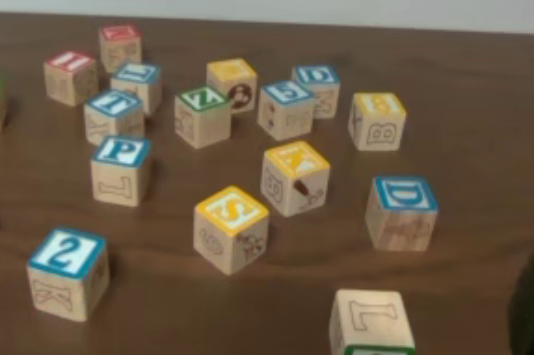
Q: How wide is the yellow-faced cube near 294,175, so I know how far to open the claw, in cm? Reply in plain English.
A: The yellow-faced cube near 294,175 is approximately 3.8 cm in width.
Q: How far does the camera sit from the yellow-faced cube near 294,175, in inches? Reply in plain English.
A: Seen from the camera, the yellow-faced cube near 294,175 lies at a depth of 13.5 in.
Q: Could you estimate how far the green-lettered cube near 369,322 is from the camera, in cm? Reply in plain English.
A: The green-lettered cube near 369,322 lies at roughly 25.5 cm from the camera.
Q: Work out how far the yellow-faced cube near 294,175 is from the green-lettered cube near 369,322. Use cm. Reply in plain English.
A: In the real scene, the yellow-faced cube near 294,175 and the green-lettered cube near 369,322 are separated by 10.5 cm, point to point.
